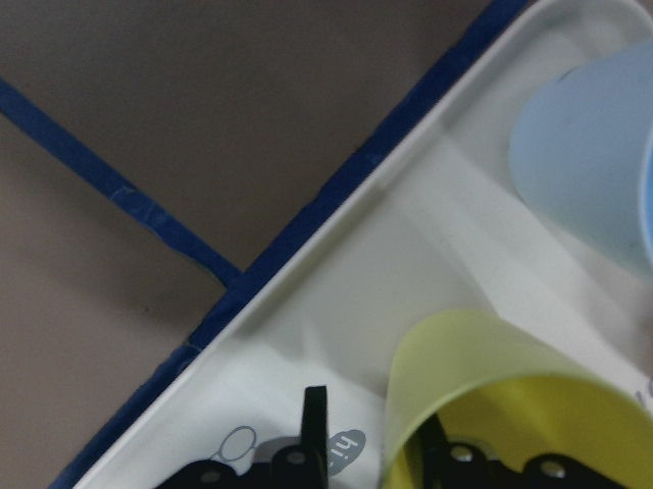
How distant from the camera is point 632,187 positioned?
0.337 ft

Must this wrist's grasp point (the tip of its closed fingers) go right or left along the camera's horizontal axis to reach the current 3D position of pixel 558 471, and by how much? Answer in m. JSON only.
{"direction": "right", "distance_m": 0.038}

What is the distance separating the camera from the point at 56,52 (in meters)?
0.156

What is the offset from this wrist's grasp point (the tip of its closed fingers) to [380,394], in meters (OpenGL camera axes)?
(0.009, -0.006, -0.041)

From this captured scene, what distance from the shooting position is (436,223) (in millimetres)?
184

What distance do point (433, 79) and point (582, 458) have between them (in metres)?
0.142

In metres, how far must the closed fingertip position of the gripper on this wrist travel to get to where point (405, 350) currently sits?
0.035

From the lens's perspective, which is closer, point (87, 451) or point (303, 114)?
point (303, 114)

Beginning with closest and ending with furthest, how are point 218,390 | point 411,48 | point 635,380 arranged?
point 411,48, point 218,390, point 635,380

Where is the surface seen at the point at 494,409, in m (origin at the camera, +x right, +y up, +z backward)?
(0.066, -0.065, -0.190)

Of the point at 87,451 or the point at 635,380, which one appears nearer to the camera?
the point at 87,451

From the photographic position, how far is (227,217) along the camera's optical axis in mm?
177

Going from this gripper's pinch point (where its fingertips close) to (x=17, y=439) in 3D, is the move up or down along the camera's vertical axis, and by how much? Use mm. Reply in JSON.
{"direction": "down", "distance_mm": 20}

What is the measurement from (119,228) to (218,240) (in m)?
0.036

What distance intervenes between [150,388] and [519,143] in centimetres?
16.9

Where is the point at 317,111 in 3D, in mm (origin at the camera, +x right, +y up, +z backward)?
(-4, 49, -171)

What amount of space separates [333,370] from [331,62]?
0.394 ft

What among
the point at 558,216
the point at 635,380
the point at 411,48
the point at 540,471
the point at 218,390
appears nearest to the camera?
the point at 540,471

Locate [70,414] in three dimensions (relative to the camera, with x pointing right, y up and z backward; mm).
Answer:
(-103, -67, -189)

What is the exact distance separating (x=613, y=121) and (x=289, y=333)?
131mm

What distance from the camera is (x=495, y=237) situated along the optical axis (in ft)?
0.617

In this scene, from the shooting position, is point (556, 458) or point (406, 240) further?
point (406, 240)

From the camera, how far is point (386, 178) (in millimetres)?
177

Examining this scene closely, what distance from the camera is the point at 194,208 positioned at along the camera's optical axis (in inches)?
6.87

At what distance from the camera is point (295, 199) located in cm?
17.8

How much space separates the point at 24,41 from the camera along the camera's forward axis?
0.154 meters

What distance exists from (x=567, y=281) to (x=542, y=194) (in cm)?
6.3
